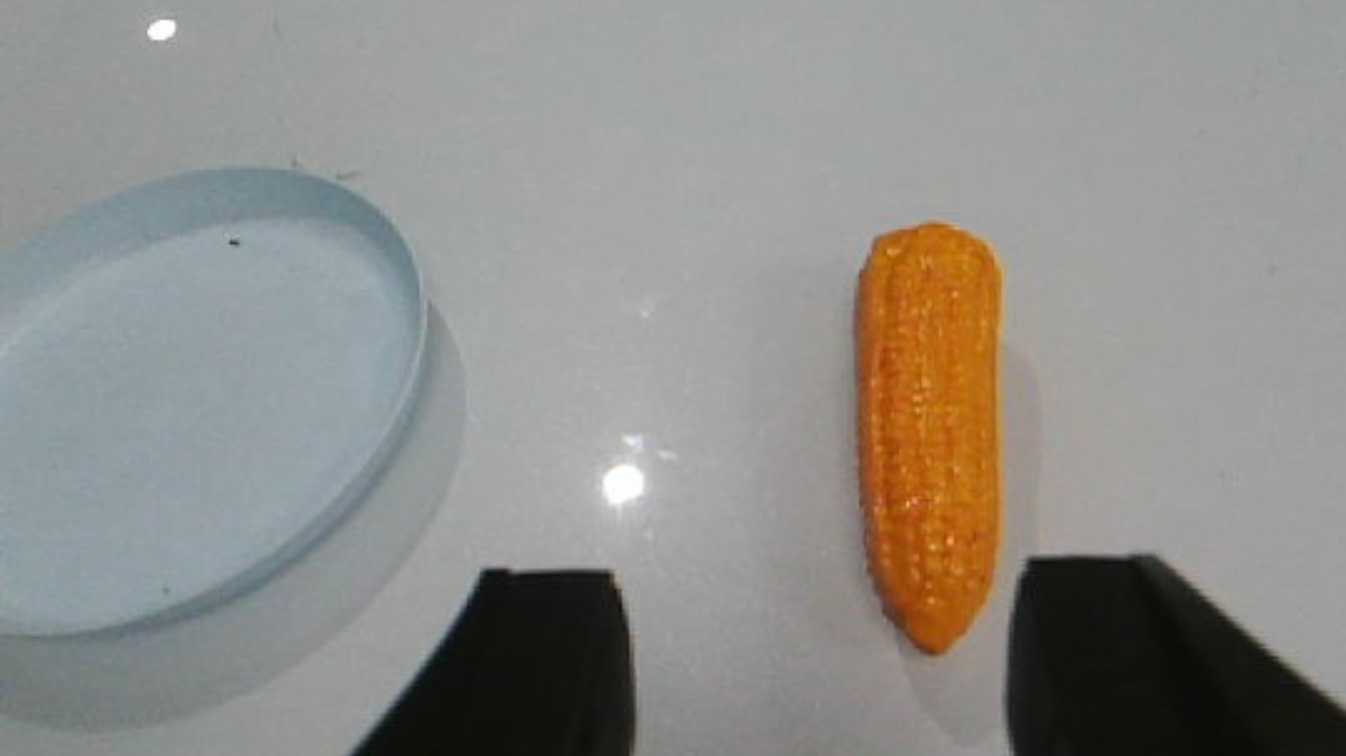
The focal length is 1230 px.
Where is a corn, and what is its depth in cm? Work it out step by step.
Position in the image: (930, 280)
Opposite edges: (928, 225), (928, 652)
Span in the image = 652 - 225 = 427 px
True span: about 13.1 cm
Depth = focal length * true span / span in the image = 1230 * 13.1 / 427 = 37.7 cm
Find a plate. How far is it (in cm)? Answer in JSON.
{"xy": [213, 335], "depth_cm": 43.9}
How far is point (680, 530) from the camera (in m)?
0.38
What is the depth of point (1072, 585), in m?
0.11
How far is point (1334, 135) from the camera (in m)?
0.45
